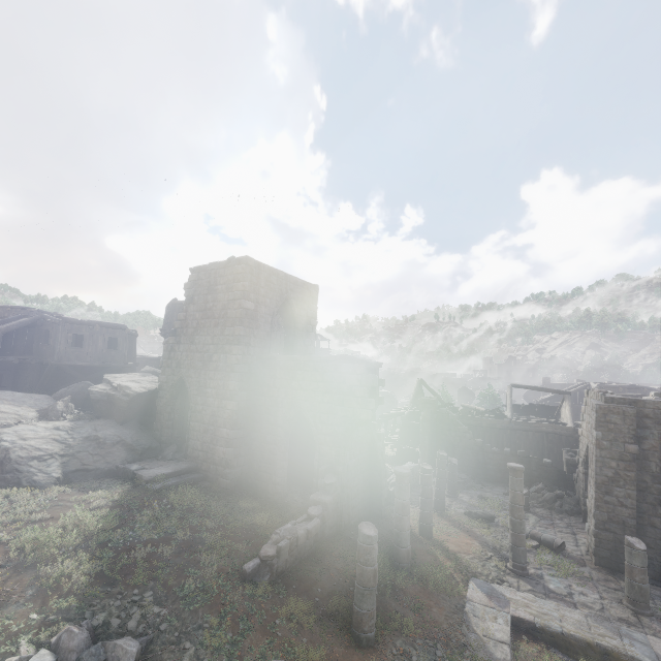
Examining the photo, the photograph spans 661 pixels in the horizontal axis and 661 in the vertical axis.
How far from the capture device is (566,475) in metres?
21.8

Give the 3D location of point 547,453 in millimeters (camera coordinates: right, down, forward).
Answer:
(18234, 10351, 27719)

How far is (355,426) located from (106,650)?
8618 mm

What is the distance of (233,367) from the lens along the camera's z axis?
14.9 m

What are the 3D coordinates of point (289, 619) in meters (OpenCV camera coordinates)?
(-1.02, 7.19, 8.23)

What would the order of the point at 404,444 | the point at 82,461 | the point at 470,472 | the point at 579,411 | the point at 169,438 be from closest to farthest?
the point at 82,461, the point at 169,438, the point at 470,472, the point at 404,444, the point at 579,411

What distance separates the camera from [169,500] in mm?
12156

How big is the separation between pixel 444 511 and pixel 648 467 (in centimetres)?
889

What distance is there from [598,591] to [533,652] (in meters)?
4.96

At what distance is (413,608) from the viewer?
9680mm

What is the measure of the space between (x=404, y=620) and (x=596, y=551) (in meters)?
9.91

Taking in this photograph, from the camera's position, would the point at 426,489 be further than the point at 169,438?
No

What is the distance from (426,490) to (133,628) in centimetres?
1108

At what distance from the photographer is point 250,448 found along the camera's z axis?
15289 millimetres

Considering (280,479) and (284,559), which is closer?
(284,559)

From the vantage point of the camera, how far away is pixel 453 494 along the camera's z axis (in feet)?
66.9

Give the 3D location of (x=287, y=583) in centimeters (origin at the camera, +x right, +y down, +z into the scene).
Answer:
(-122, 717, 938)

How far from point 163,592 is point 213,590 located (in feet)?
3.84

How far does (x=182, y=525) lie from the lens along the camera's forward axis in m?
10.7

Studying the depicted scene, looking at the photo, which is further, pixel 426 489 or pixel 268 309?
pixel 268 309

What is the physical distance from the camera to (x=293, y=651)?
7.39 metres

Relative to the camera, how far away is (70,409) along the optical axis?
17.3 metres

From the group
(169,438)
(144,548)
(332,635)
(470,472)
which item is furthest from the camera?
(470,472)
